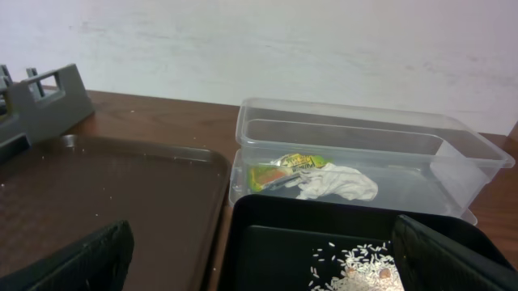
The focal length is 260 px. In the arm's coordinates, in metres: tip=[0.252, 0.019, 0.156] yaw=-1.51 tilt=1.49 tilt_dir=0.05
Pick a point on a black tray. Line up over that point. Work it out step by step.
Black tray: at (283, 226)
Spot straight below the gripper: below the image
Offset right in the image ≈ 0.041 m
Offset up in the image ≈ 0.160 m
Image right, in the arm's axes = (cos(yaw), sin(yaw)) = (cos(-1.51), sin(-1.51)) = (0.061, -0.998)
Image up, in the arm's axes = (-sin(yaw), cos(yaw)) = (0.998, 0.061)
Move = offset right * image right + offset up * image up = 0.041 * (0.061, -0.998) + 0.160 * (0.998, 0.061) = (0.162, -0.031) m
New position = tip + move = (0.252, 0.019) + (0.162, -0.031) = (0.414, -0.012) m
Length of the move = sqrt(0.162^2 + (-0.031)^2) = 0.165 m
Lined up before the move (within 0.02 m)? 0.165 >= 0.02, so no
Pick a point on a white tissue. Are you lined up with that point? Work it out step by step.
White tissue: at (335, 179)
Spot straight below the gripper: below the image
Offset right in the image ≈ 0.109 m
Offset up in the image ≈ 0.213 m
Image right, in the arm's axes = (cos(yaw), sin(yaw)) = (cos(-1.51), sin(-1.51)) = (0.061, -0.998)
Image up, in the arm's axes = (-sin(yaw), cos(yaw)) = (0.998, 0.061)
Move = offset right * image right + offset up * image up = 0.109 * (0.061, -0.998) + 0.213 * (0.998, 0.061) = (0.219, -0.096) m
New position = tip + move = (0.252, 0.019) + (0.219, -0.096) = (0.471, -0.077) m
Length of the move = sqrt(0.219^2 + (-0.096)^2) = 0.239 m
Lined up (within 0.02 m)? 0.239 >= 0.02, so no
